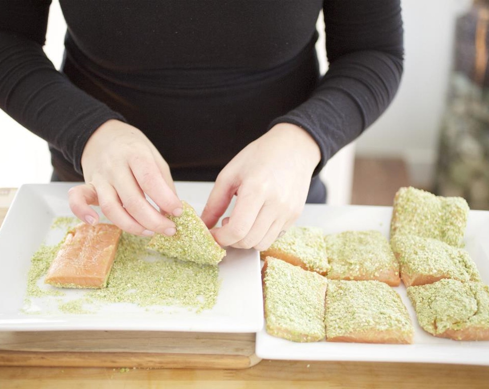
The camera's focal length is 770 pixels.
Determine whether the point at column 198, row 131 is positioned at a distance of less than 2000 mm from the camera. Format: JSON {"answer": true}
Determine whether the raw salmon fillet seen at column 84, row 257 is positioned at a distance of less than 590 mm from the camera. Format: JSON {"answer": false}
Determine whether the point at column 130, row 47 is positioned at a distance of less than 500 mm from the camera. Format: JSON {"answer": false}
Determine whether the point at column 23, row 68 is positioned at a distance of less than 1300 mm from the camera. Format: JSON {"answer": true}
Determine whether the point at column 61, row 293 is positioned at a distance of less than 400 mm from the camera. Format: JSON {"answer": false}
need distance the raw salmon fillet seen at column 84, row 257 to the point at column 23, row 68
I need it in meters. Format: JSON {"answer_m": 0.284}
